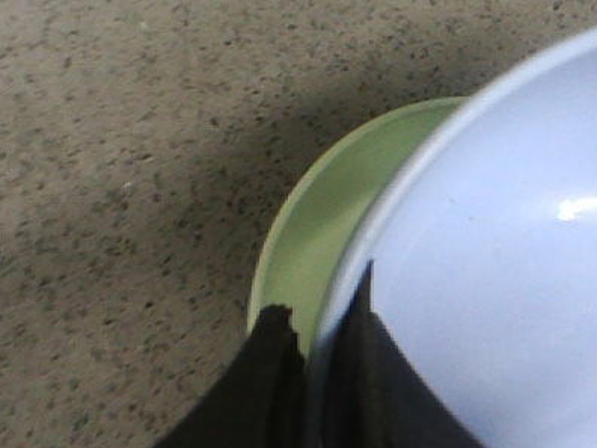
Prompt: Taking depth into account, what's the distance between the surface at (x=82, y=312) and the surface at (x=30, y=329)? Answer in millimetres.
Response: 16 mm

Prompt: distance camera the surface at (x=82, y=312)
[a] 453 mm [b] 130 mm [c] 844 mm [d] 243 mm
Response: d

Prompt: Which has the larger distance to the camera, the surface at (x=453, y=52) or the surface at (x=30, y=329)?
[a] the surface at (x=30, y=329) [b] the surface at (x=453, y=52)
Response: b

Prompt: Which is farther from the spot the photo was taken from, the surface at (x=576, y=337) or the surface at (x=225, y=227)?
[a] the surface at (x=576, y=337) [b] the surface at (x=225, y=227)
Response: b

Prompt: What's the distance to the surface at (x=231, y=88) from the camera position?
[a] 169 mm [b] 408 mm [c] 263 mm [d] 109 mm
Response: c

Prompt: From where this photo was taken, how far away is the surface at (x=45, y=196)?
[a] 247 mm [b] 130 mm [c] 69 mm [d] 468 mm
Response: a

